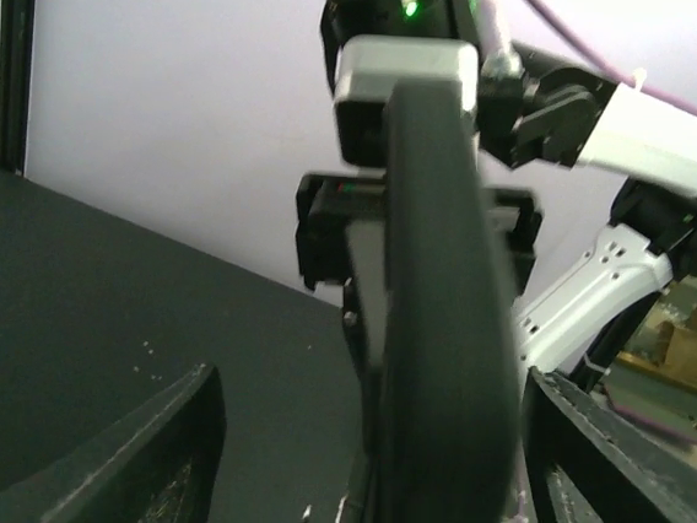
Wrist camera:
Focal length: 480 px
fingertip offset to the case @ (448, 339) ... right: 0.012m / up: 0.022m / back: 0.009m
